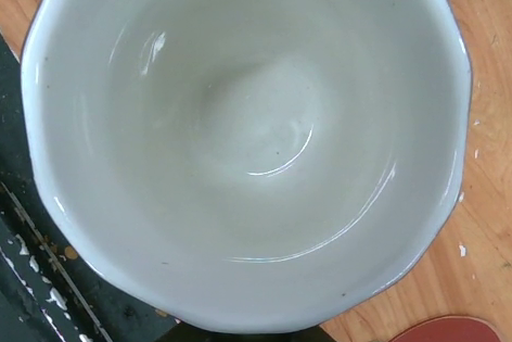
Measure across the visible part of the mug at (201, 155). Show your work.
Real size ~ 8.1 cm
Edges: (30, 155), (463, 155)
Size in pixels = 463 - 30 = 433 px
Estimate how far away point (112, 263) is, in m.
0.09
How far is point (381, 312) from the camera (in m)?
0.23
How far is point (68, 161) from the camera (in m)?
0.09
